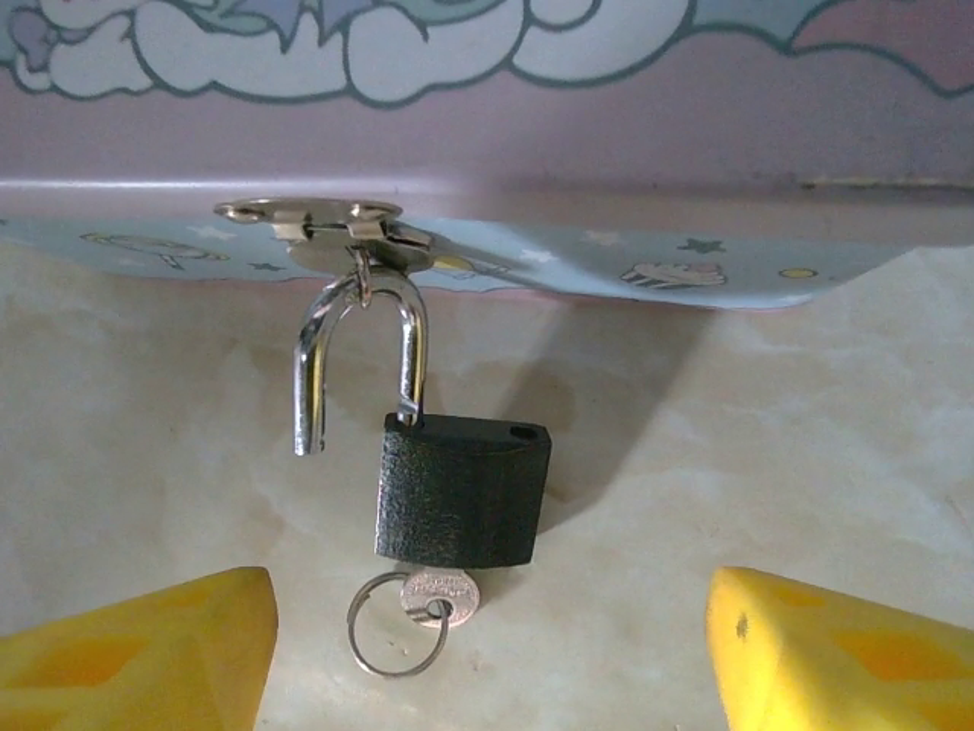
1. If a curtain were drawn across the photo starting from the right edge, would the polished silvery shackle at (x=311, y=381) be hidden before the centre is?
no
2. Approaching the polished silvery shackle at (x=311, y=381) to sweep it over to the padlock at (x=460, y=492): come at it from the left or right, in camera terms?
left
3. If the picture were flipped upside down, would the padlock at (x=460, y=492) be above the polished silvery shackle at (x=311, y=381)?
yes
